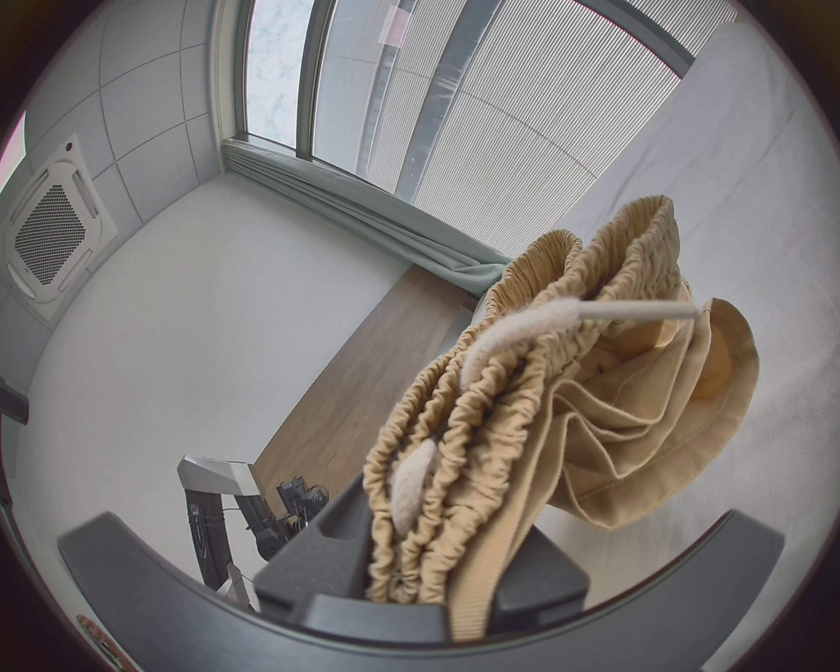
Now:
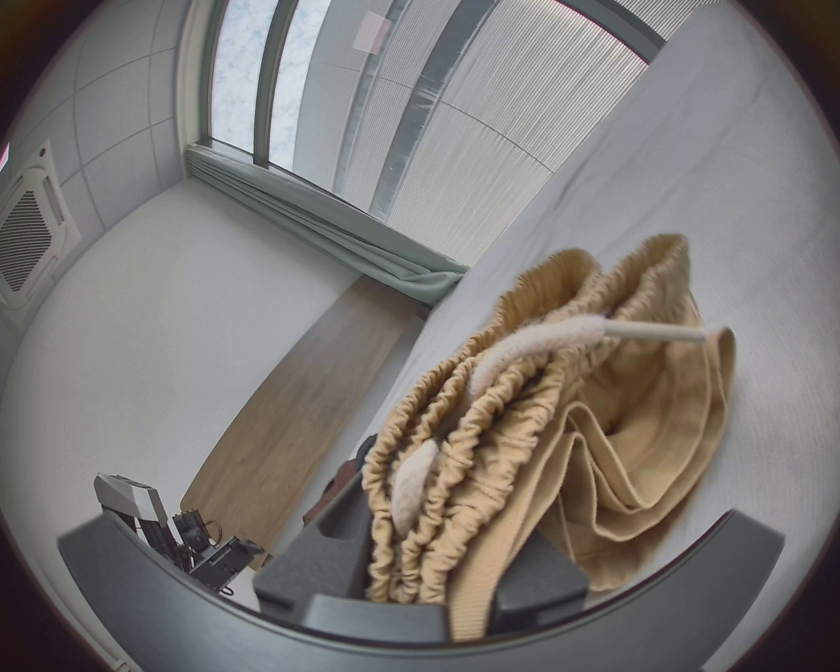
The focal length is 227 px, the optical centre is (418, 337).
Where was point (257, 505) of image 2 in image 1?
[323, 483]
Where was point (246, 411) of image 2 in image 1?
[311, 394]
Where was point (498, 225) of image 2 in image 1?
[544, 220]
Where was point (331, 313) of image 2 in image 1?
[386, 301]
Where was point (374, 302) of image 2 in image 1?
[424, 291]
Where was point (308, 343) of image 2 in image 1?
[367, 329]
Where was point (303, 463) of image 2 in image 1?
[368, 441]
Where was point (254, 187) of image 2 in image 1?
[300, 180]
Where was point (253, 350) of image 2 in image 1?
[314, 336]
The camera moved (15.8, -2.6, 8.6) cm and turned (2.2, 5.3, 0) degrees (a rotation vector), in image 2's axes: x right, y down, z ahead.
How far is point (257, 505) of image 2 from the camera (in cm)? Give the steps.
Same point in image 1: (323, 483)
Lens distortion: too large to triangulate
Depth: about 59.8 cm
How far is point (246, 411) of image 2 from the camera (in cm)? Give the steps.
Same point in image 1: (311, 394)
Lens distortion: too large to triangulate
Depth: about 75.6 cm
